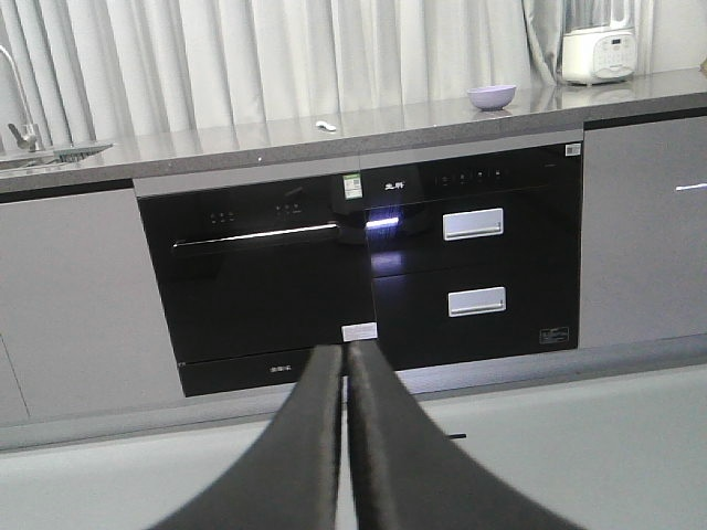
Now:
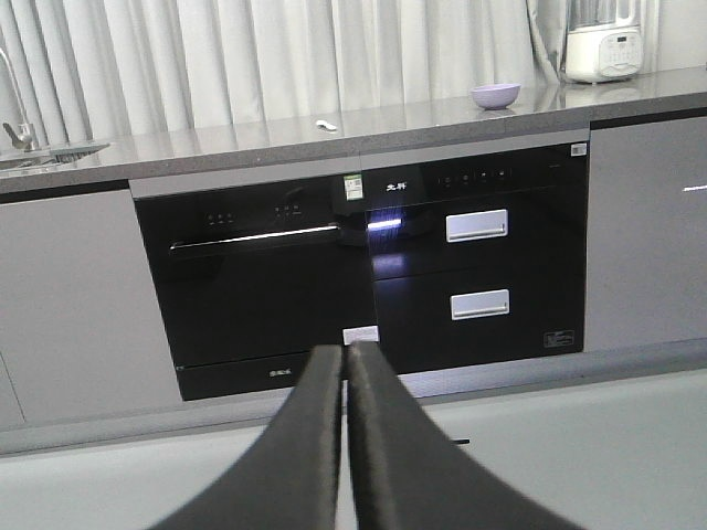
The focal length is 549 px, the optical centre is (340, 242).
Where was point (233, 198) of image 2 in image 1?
[234, 197]
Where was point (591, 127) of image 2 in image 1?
[585, 127]
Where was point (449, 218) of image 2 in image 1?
[445, 216]
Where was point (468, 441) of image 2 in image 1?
[465, 435]
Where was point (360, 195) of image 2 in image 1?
[359, 195]
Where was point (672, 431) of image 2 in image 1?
[665, 425]
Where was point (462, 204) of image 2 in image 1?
[458, 203]
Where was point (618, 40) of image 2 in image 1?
[612, 42]
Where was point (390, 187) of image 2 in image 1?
[388, 186]
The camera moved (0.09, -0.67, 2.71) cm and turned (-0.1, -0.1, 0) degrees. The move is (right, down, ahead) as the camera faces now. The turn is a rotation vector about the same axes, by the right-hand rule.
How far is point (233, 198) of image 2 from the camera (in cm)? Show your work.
Same point in image 1: (234, 197)
Lens distortion: small
Corrected for the turn = (234, 197) rotated by (0.1, 0.1, 0) degrees = (235, 196)
Parallax in x = 235 - 233 = 2 px, too small to triangulate
Estimated depth ≈ 141.2 cm
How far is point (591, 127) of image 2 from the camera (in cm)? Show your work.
Same point in image 1: (585, 127)
Lens distortion: small
Corrected for the turn = (585, 127) rotated by (0.1, 0.1, 0) degrees = (586, 126)
Parallax in x = 586 - 591 = -5 px, too small to triangulate
Estimated depth ≈ 139.6 cm
